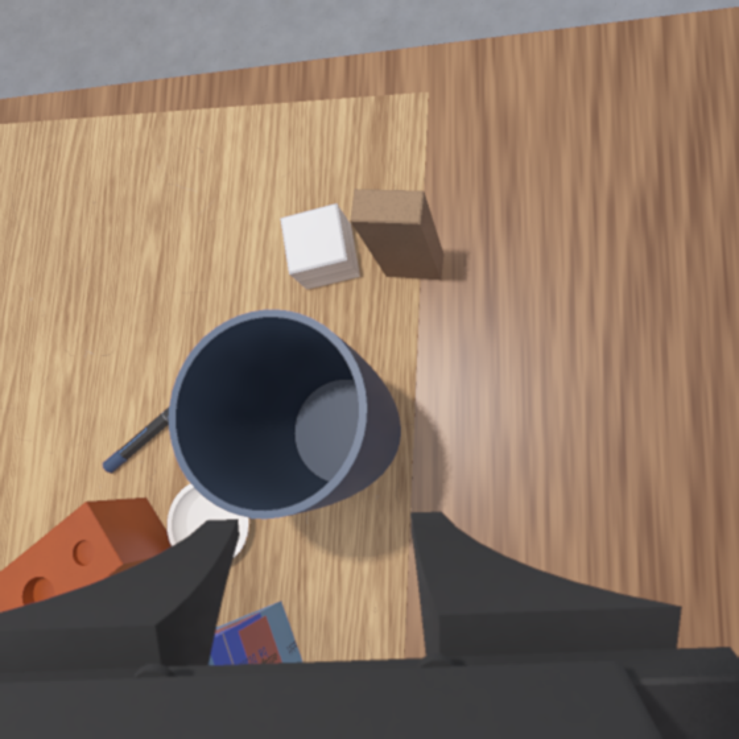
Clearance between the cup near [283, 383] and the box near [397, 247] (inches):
2.1
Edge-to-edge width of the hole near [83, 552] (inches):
0.5
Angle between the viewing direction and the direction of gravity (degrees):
15
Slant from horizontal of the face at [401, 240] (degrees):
90
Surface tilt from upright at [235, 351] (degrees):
1
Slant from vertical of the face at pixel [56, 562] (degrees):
90
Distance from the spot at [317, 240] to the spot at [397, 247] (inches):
2.2
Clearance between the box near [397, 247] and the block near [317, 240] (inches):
0.6
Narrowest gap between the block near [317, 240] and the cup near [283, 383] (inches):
2.0
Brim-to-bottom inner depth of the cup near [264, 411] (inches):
5.0
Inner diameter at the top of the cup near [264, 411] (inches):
3.0
